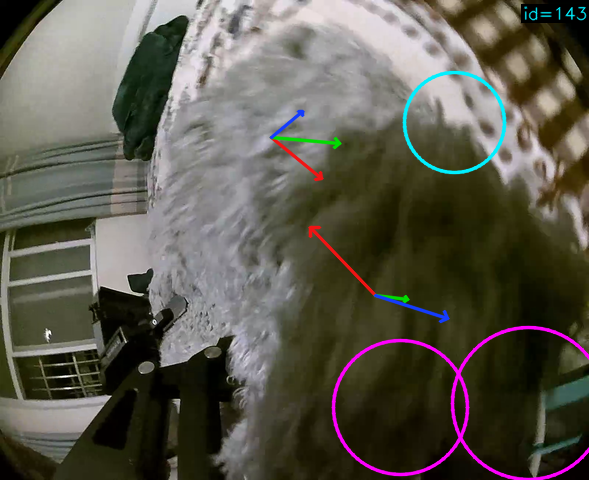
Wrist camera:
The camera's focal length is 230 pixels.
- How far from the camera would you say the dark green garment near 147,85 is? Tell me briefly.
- Estimated at 0.74 m.
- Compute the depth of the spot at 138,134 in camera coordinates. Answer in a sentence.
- The depth is 0.93 m.
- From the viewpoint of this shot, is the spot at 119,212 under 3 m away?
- Yes
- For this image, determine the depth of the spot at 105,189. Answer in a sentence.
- The depth is 1.28 m.
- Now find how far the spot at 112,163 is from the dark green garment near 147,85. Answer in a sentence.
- I'd say 1.04 m.
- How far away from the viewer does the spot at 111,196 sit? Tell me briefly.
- 1.28 m.
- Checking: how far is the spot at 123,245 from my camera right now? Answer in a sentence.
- It's about 1.34 m away.
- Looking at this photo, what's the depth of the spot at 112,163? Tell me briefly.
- Somewhere near 1.38 m.
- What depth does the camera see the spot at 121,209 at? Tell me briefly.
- Looks like 1.31 m.
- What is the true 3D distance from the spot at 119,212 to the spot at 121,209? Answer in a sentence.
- The distance is about 0.03 m.
